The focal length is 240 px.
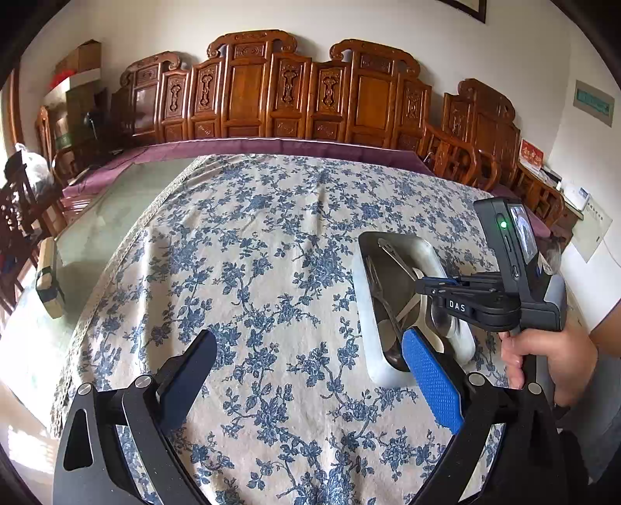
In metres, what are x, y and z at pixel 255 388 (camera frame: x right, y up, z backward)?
(-0.058, -0.131, -0.224)

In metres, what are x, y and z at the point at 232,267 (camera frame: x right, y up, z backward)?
(-0.115, -0.004, -0.341)

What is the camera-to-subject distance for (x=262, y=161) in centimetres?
62.6

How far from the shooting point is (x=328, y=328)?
285 mm

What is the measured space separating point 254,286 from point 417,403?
0.256 metres

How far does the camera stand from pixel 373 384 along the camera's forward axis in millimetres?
237

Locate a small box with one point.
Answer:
(48,279)

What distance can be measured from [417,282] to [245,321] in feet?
0.710

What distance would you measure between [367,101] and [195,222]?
3.872 ft

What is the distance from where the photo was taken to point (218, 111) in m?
1.092

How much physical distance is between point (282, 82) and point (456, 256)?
4.048ft

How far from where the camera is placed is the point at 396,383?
0.219 meters

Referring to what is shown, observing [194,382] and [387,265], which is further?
[387,265]

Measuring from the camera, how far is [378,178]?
60.9 centimetres

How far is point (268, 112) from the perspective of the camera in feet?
3.637

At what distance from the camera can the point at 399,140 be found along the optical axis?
1.180 metres

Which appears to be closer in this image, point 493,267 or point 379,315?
point 379,315

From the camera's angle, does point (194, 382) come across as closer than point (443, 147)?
Yes
